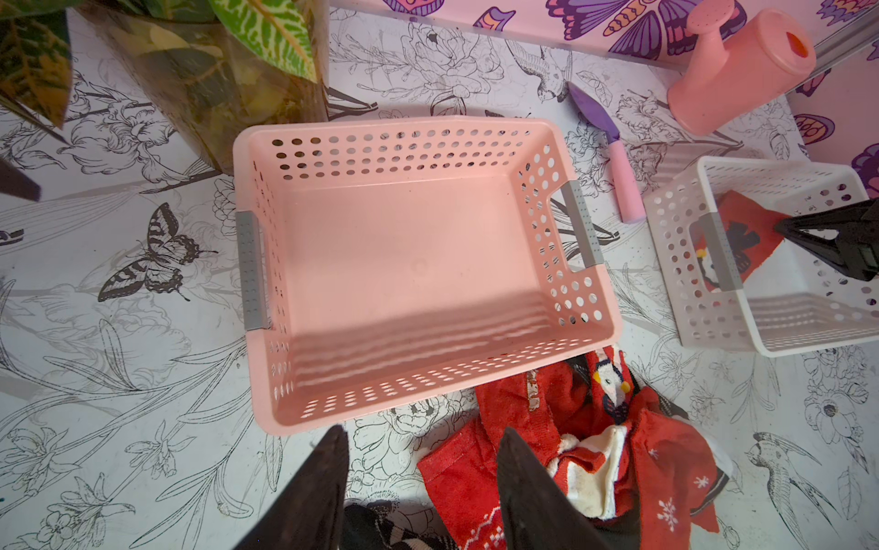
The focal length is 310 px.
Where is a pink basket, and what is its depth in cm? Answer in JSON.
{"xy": [413, 291], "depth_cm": 31.4}
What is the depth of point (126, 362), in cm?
24.9
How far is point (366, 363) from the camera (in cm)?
28.8
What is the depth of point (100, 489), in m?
0.228
